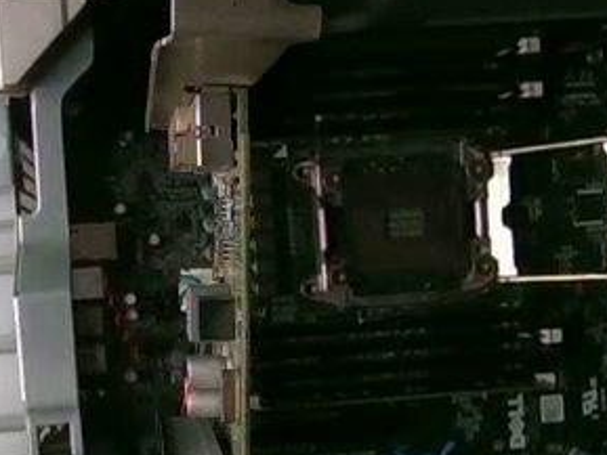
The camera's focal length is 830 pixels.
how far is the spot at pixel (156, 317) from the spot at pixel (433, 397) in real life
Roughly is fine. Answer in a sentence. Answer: The estimated distance from the spot at pixel (156, 317) to the spot at pixel (433, 397) is 139 millimetres.
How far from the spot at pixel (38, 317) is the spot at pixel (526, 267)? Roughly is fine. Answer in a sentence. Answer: The 3D distance between the spot at pixel (526, 267) and the spot at pixel (38, 317) comes to 263 millimetres.
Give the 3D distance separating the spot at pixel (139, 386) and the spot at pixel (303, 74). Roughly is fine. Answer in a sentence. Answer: The direct distance between the spot at pixel (139, 386) and the spot at pixel (303, 74) works out to 168 millimetres.
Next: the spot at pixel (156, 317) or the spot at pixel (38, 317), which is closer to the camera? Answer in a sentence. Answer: Comparing the spot at pixel (156, 317) with the spot at pixel (38, 317), the nearer to the camera is the spot at pixel (38, 317).
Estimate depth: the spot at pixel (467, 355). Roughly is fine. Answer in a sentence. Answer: From where the picture was taken, the spot at pixel (467, 355) is about 412 millimetres away.
